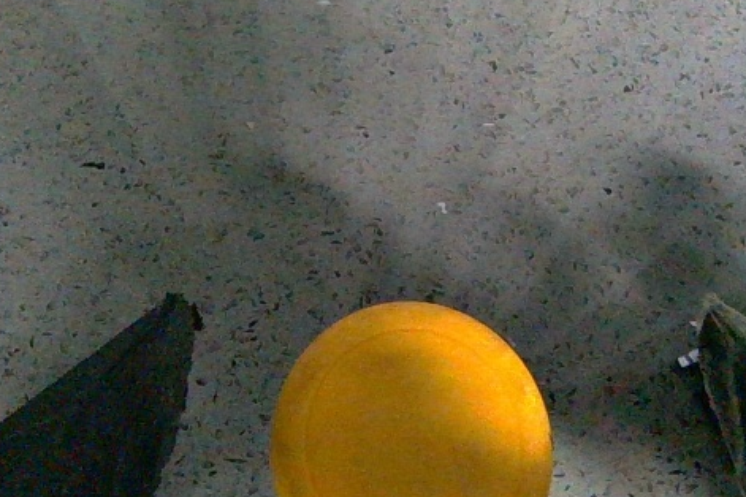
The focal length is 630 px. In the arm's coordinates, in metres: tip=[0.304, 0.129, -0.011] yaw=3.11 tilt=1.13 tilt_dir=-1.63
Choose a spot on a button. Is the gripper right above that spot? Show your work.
Button: pixel (411, 428)
Going straight down, the gripper lands at: (439, 319)
Offset right in the picture ≈ -0.006 m
Offset up in the picture ≈ -0.020 m
Picture right, in the arm's axes = (cos(yaw), sin(yaw)) = (cos(3.11), sin(3.11)) = (-1.000, 0.032)
Picture up, in the arm's axes = (-sin(yaw), cos(yaw)) = (-0.032, -1.000)
Move = offset right * picture right + offset up * picture up = -0.006 * (-1.000, 0.032) + (-0.020) * (-0.032, -1.000) = (0.007, 0.020) m
Target = tip + move = (0.304, 0.129) + (0.007, 0.020) = (0.311, 0.149) m
Distance to move = sqrt(0.007^2 + 0.020^2) = 0.021 m
Lined up (within 0.02 m)? 0.021 >= 0.02, so no
